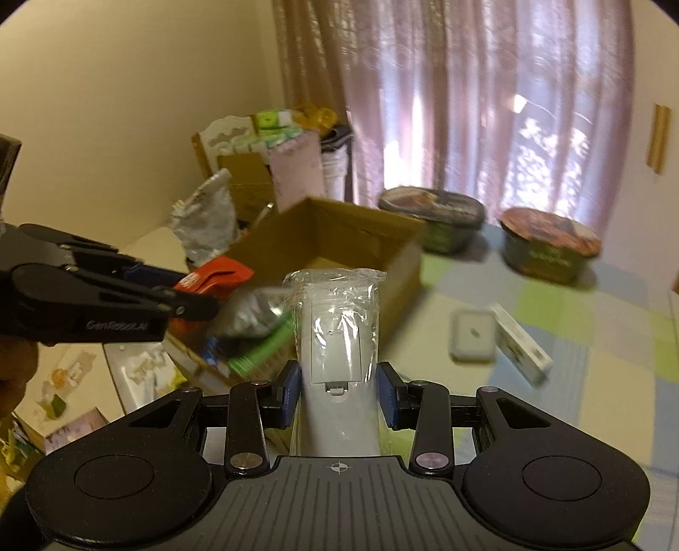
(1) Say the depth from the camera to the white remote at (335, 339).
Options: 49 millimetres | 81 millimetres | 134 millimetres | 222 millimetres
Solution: 134 millimetres
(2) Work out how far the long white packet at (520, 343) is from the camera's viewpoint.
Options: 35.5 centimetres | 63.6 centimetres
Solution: 35.5 centimetres
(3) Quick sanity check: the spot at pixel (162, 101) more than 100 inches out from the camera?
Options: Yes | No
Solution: No
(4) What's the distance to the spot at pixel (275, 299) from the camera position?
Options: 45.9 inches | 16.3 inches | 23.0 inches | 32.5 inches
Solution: 16.3 inches
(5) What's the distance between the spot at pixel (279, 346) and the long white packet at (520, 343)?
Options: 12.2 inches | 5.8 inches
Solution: 12.2 inches
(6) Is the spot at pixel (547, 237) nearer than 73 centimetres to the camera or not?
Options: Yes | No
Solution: Yes
